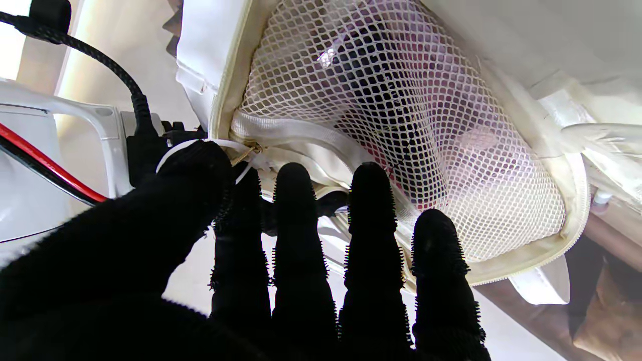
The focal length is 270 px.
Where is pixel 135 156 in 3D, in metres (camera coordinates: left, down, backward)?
(0.094, -0.018, -0.144)

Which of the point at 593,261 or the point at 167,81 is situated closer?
the point at 593,261

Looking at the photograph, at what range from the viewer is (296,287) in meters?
0.095

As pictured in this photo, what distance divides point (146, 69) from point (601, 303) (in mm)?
1096

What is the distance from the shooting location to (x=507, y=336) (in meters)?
0.488

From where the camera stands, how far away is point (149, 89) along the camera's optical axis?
0.727 meters

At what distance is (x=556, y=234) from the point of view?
16.0 cm

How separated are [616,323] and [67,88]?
4.587 ft

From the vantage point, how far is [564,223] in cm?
15.6

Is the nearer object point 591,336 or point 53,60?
point 591,336

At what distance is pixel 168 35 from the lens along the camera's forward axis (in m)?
0.712

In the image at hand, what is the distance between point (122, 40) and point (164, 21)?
14.9 centimetres

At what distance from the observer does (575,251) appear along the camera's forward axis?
1.491 feet

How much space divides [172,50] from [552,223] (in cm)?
83.8

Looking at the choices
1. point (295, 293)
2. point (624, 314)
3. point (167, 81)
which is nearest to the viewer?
point (295, 293)

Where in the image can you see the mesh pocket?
(402, 125)

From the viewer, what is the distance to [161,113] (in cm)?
71.5

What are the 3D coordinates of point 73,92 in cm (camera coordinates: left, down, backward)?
(71.4, -29.2, -80.6)
